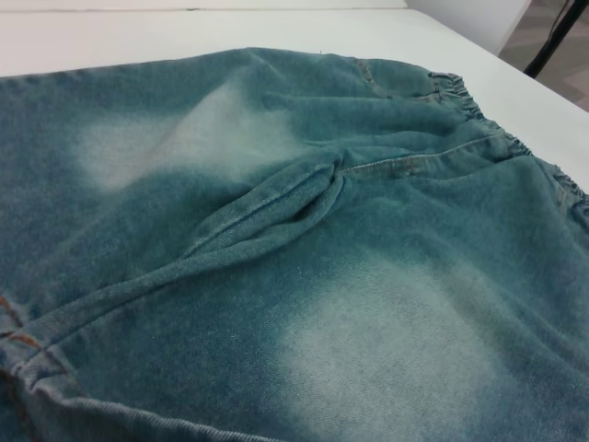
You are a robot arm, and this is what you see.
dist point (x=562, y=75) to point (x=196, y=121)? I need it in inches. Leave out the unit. 135.2
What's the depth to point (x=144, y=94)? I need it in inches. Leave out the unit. 14.9
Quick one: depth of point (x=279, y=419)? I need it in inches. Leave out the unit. 9.0
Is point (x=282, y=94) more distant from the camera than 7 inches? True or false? true
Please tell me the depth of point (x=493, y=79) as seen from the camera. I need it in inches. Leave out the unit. 28.4
